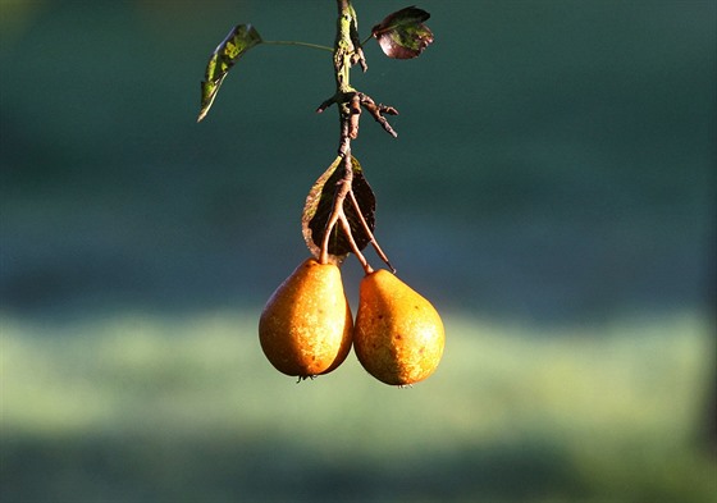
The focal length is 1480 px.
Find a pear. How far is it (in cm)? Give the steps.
Pixel: (307, 321)
Edges: (296, 375), (320, 264)
Span in the image = √((320 - 296)² + (375 - 264)²) = 114 px
True span ≈ 6.7 cm
Distance from the camera = focal length · true span / span in the image = 1480 · 6.7 / 114 = 87.0 cm
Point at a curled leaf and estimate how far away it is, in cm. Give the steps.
Pixel: (325, 207)
Edges: (332, 260), (352, 156)
Span in the image = √((352 - 332)² + (260 - 156)²) = 106 px
True span ≈ 6.4 cm
Distance from the camera = focal length · true span / span in the image = 1480 · 6.4 / 106 = 89.4 cm
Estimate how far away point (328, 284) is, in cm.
87.9
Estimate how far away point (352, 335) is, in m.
0.89
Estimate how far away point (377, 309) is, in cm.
88.3
